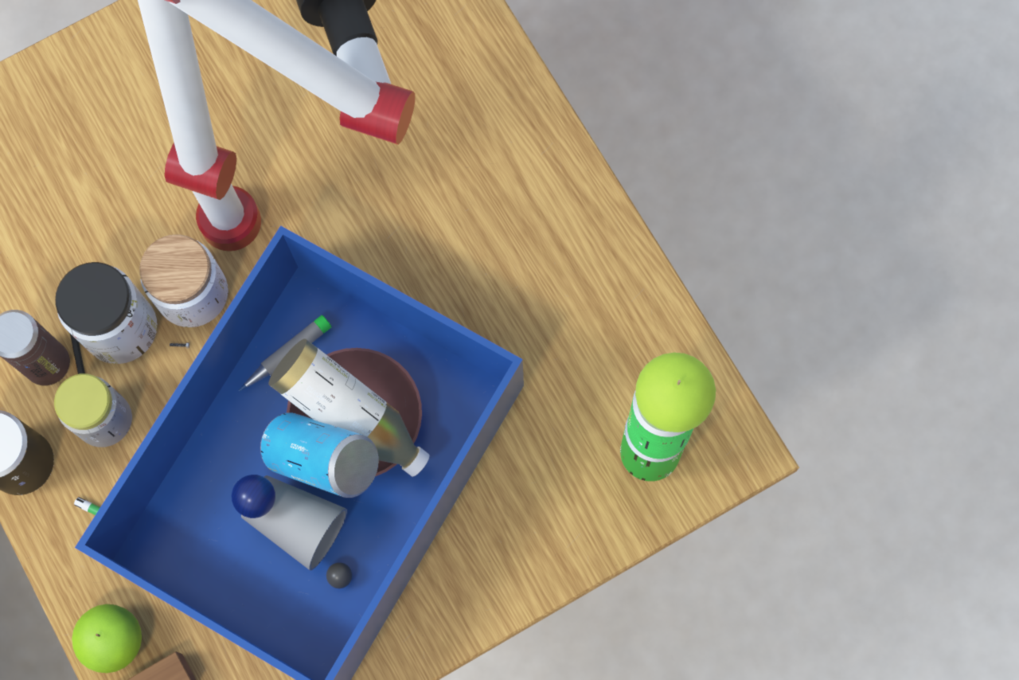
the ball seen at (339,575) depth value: 1.8 meters
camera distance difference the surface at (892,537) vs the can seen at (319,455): 0.8 meters
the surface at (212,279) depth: 1.8 meters
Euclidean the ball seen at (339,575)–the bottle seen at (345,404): 0.2 meters
